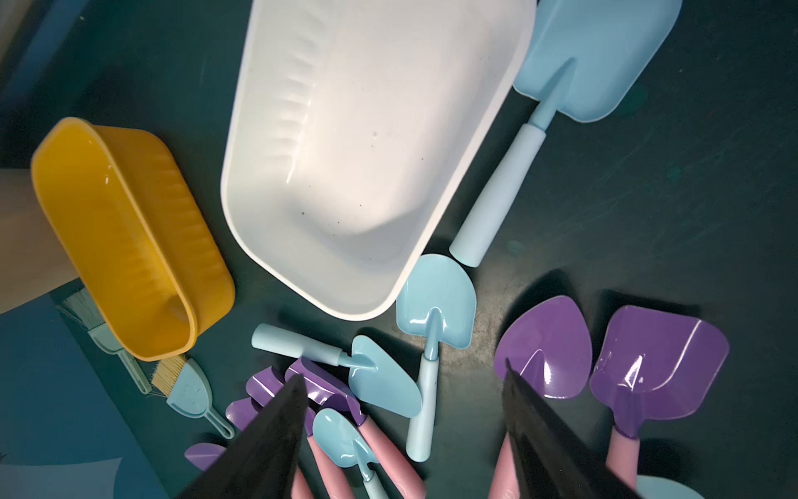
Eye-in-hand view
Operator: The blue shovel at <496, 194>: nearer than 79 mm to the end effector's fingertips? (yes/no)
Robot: No
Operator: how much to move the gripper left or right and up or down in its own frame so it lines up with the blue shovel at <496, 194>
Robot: Right 67 mm; up 24 mm
